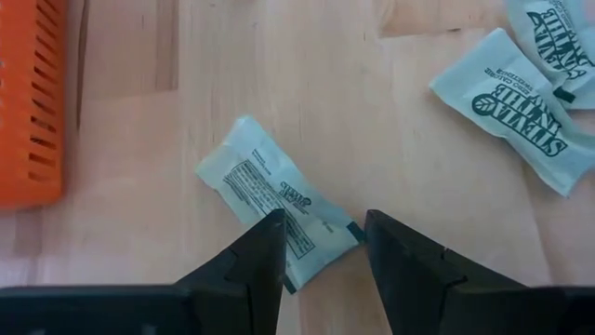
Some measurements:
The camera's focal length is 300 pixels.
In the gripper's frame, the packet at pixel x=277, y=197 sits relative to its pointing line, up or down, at 0.9cm up.
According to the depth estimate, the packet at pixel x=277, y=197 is 11.0cm from the camera.
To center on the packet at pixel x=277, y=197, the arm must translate left.
